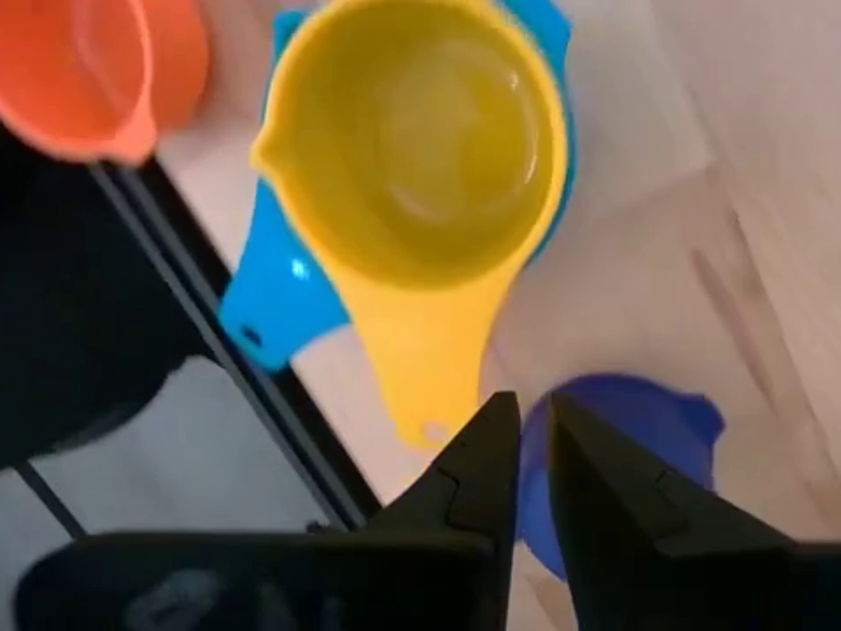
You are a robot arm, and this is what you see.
Suppose the yellow measuring cup at (412,148) leans over sideways onto the small orange plastic cup at (84,67). Which side of the yellow measuring cup at (412,148) should be propped, left or right, camera's view?
left
Which is horizontally closer to the left edge of the image, the small orange plastic cup at (84,67) or the yellow measuring cup at (412,148)?
the small orange plastic cup
